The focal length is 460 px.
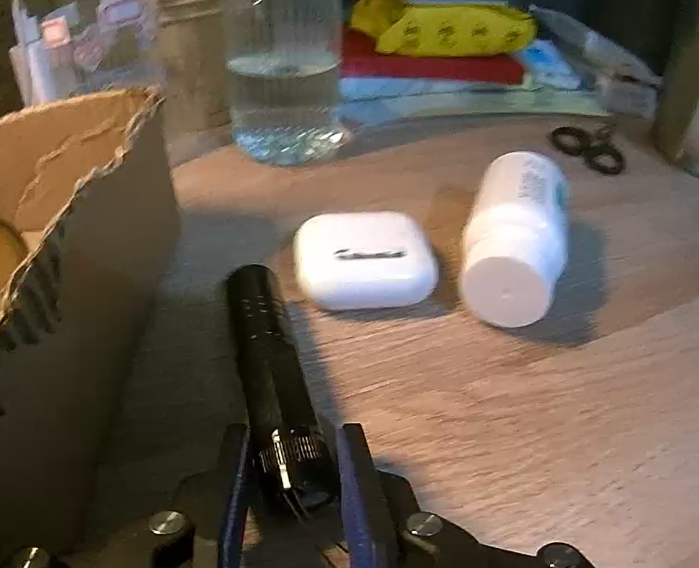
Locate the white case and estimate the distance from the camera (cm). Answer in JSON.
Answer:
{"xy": [366, 259], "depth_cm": 16.4}

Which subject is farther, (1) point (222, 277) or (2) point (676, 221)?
(2) point (676, 221)

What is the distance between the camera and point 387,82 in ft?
1.029

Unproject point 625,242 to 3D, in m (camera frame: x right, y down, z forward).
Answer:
(0.155, -0.025, 0.221)

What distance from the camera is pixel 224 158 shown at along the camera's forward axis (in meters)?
0.252

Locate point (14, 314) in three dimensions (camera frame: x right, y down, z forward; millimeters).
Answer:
(-67, 5, 74)

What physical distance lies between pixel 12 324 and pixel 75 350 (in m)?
0.031

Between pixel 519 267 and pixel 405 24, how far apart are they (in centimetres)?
22.0

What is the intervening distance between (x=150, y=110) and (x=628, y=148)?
0.346m

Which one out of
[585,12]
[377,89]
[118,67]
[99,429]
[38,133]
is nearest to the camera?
[99,429]

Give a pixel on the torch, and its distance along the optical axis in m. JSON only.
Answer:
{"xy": [273, 381], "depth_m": 0.130}

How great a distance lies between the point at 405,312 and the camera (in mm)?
175

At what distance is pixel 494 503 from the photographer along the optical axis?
123 mm

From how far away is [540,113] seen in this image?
12.88 inches

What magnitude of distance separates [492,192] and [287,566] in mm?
152

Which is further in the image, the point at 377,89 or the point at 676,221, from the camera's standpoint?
the point at 377,89

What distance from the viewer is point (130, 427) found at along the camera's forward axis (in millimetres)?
130

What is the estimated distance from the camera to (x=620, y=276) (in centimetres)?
20.1

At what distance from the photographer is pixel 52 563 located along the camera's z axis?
0.178 ft

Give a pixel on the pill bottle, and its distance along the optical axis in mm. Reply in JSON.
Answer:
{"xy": [514, 240], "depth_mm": 151}
